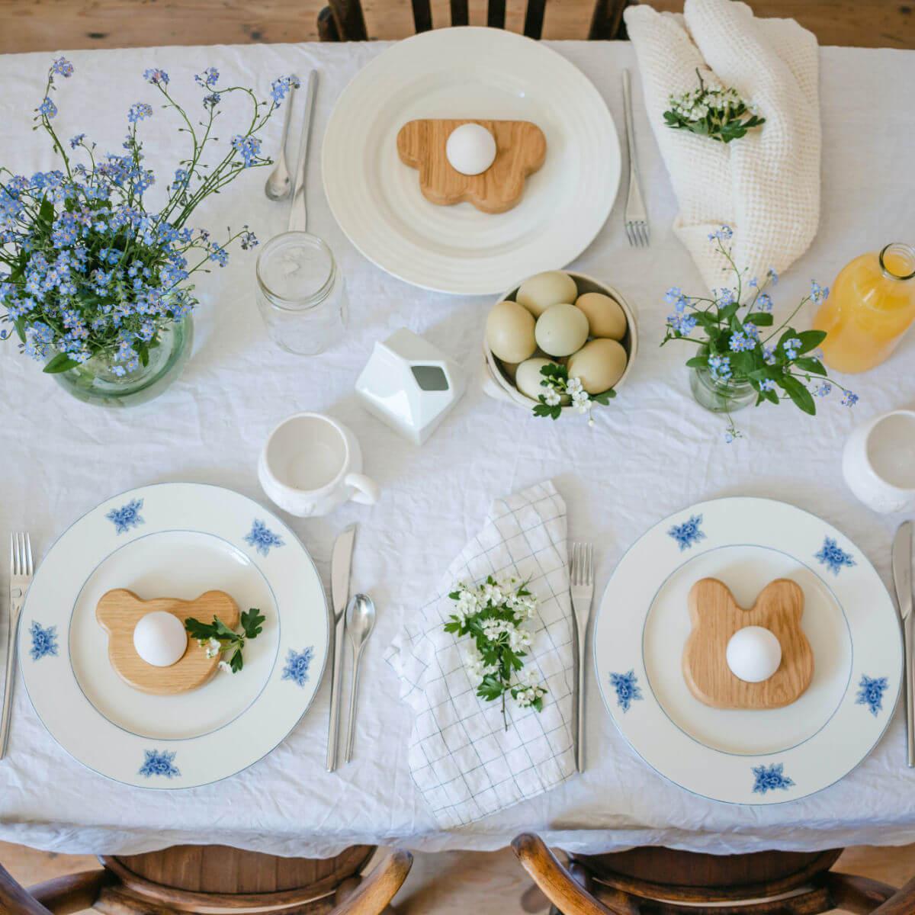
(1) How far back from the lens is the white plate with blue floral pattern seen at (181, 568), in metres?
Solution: 1.14 metres
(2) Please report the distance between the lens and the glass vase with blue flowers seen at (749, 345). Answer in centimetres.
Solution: 105 centimetres
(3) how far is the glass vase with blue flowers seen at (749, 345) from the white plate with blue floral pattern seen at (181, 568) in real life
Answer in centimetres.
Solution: 52 centimetres
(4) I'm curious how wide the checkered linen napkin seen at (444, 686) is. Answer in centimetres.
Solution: 16 centimetres
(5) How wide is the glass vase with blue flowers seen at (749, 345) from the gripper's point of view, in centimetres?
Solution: 18 centimetres
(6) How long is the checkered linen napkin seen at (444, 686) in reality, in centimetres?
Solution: 29 centimetres
